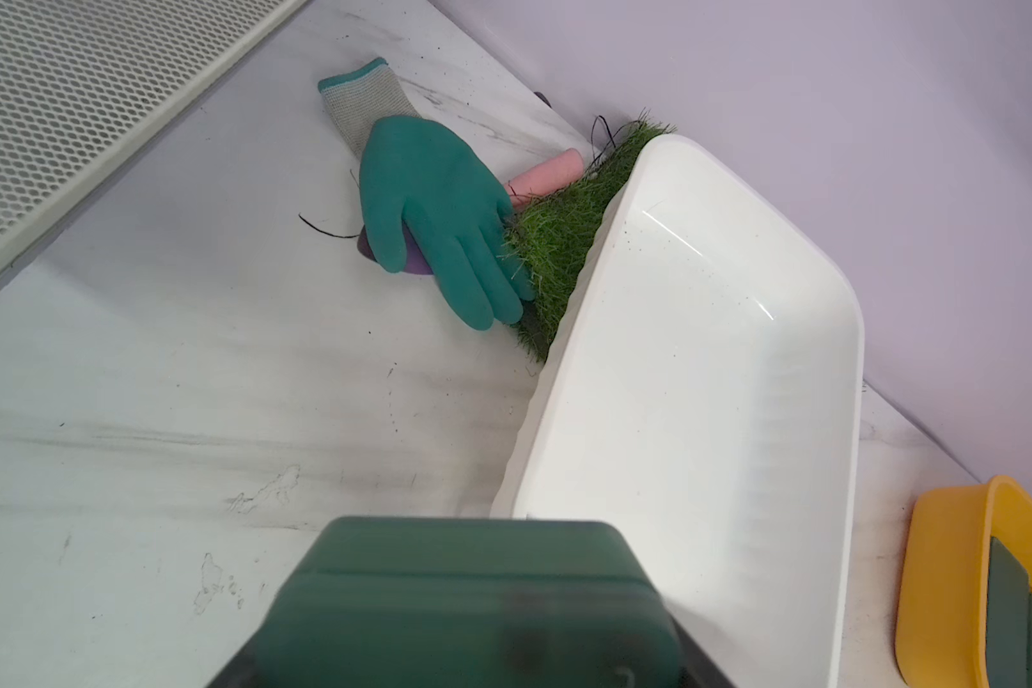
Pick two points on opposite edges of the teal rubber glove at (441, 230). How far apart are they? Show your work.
Physical size ≈ 16.0 cm
Edge pixels: (413, 117), (464, 321)
Size in the image = √((464 - 413)² + (321 - 117)²) = 210 px
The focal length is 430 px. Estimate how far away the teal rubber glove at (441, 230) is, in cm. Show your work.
Distance = focal length × physical size / size in the image = 430 × 16.0 / 210 = 32.8 cm
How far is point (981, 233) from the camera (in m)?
0.381
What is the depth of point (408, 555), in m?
0.077
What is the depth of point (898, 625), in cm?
43.5
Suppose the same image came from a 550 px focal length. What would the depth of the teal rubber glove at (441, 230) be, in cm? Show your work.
Distance = focal length × physical size / size in the image = 550 × 16.0 / 210 = 41.9 cm
